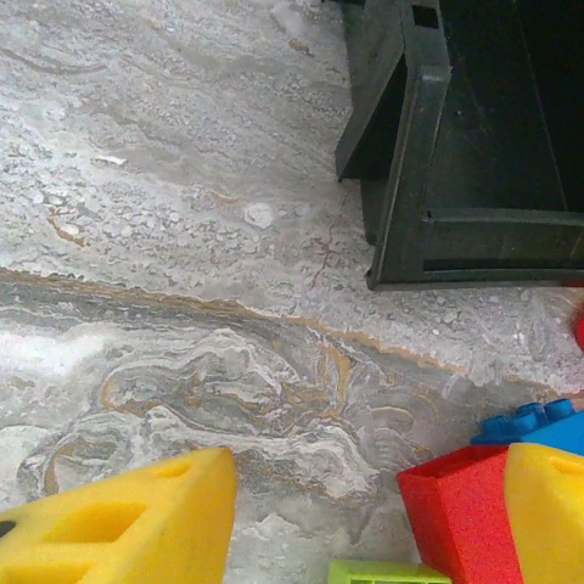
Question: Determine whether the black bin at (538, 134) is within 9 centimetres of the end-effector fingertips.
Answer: No

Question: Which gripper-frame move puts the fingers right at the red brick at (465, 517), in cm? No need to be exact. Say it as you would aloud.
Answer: Right by three centimetres / down by four centimetres / forward by three centimetres

